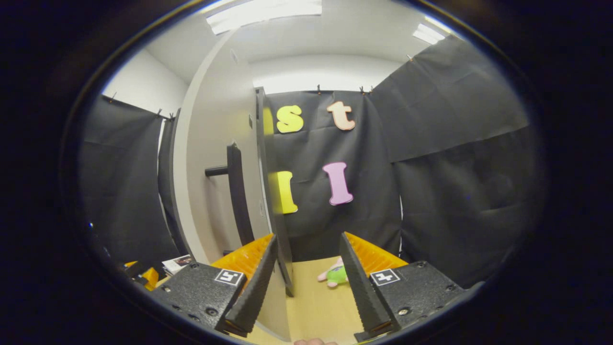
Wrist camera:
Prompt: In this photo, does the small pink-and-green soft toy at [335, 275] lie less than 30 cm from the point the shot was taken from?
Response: No.

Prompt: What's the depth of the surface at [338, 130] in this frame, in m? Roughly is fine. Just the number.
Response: 1.03

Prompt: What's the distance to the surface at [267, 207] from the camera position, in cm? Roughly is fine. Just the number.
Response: 45

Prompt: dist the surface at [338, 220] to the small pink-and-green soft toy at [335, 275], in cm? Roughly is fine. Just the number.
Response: 46

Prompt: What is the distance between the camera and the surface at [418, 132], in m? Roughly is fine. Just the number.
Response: 0.67

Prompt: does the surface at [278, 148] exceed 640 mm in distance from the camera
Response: Yes.

